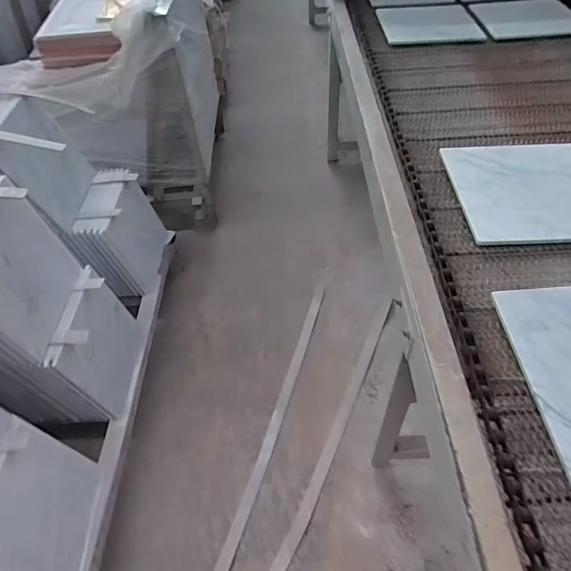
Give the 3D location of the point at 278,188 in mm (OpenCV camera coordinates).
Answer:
(-36, -476, 2179)

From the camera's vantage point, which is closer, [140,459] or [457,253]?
[457,253]

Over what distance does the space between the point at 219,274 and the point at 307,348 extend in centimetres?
46.9

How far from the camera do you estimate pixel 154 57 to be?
1347 mm

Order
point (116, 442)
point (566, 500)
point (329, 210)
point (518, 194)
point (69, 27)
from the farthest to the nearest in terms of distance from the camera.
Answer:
point (329, 210)
point (69, 27)
point (116, 442)
point (518, 194)
point (566, 500)

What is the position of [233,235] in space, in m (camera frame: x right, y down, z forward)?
(-0.223, -0.214, 1.901)

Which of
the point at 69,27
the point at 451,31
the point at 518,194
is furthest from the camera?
the point at 69,27

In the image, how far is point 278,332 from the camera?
1577 millimetres

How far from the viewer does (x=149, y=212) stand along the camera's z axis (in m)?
1.533

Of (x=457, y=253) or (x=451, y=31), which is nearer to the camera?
(x=457, y=253)

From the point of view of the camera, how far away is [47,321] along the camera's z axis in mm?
1040

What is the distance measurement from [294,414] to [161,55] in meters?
1.175

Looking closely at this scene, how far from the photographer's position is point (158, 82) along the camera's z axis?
4.658 ft

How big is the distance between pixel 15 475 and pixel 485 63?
1551 millimetres

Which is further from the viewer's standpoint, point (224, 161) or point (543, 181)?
point (224, 161)

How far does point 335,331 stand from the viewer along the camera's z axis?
1.572m

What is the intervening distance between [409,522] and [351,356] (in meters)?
0.522

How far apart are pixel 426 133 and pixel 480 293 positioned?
0.492m

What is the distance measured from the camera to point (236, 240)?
1.873m

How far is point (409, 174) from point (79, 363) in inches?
35.40

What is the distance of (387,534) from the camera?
1.149 meters

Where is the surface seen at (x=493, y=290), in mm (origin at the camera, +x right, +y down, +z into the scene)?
(347, 8, 735)

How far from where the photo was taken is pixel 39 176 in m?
1.221
